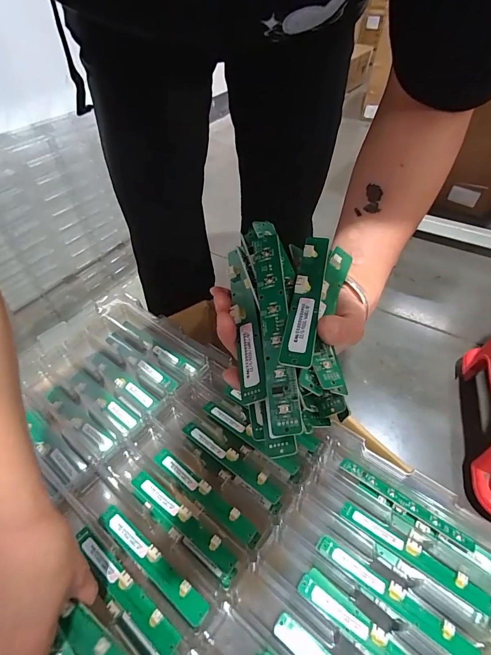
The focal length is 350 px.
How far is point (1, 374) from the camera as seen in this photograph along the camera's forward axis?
0.247 meters

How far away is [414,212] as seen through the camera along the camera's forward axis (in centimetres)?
30.1

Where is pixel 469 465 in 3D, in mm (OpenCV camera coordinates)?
(436, 270, 689)

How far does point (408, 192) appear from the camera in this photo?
29.5 centimetres

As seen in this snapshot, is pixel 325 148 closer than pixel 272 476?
No

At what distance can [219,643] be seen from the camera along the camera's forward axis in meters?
0.307

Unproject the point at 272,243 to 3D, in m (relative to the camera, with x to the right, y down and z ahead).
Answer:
(0.019, -0.060, 0.254)

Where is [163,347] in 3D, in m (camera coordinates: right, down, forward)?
(-0.125, 0.031, 0.541)

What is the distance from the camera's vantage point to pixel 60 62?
31.29 inches

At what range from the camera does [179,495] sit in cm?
37.8

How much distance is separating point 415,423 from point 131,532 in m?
0.676

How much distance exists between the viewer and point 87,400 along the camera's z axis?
483 mm

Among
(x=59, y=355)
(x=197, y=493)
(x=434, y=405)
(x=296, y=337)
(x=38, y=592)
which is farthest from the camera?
(x=434, y=405)

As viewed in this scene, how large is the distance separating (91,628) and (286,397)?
0.251 m

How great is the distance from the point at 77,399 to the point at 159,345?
135mm

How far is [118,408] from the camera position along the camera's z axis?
0.462 metres

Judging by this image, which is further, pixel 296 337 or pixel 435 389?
pixel 435 389

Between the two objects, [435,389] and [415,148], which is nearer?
[415,148]

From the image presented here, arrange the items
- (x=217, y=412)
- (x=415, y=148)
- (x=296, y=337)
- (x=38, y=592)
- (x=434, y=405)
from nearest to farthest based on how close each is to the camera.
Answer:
(x=296, y=337)
(x=38, y=592)
(x=415, y=148)
(x=217, y=412)
(x=434, y=405)

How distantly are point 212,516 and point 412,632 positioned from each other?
0.196 metres

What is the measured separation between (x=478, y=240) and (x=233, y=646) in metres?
1.393

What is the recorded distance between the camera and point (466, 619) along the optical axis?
0.994 ft

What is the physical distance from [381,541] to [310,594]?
86 mm
